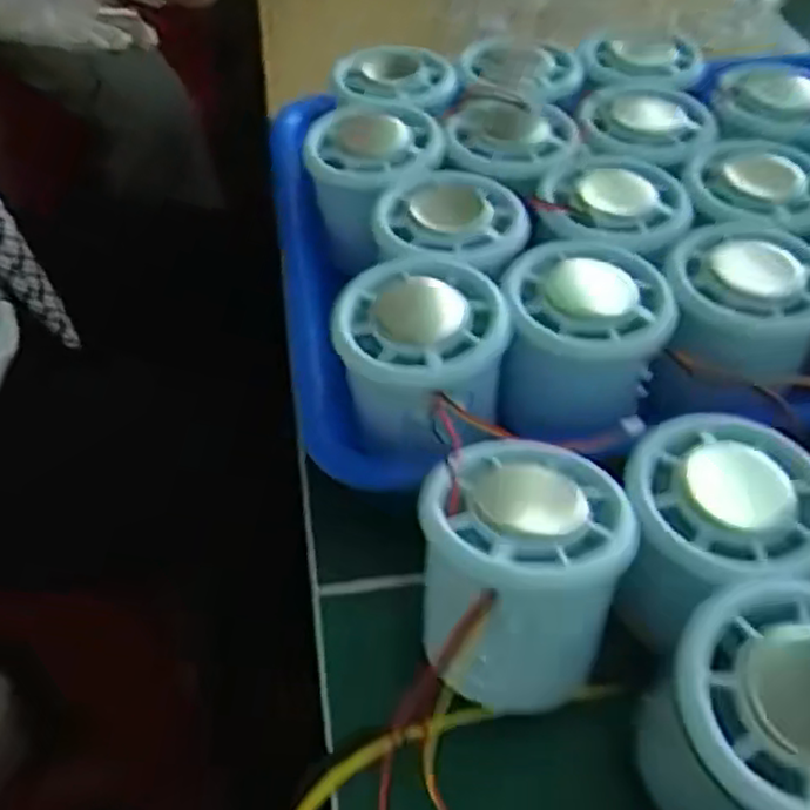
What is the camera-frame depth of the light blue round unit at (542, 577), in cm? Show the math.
Edges: (528, 440), (528, 714)
True span parallel to the image plane ~ 7.8 cm
Apparent span = 714 - 440 = 274 px
Focal length ~ 860 px
Distance = focal length * true span / apparent span = 860 * 7.8 / 274 = 24.5 cm
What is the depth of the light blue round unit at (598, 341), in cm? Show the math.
Edges: (580, 239), (580, 440)
True span parallel to the image plane ~ 6.9 cm
Apparent span = 440 - 239 = 201 px
Distance = focal length * true span / apparent span = 860 * 6.9 / 201 = 29.5 cm
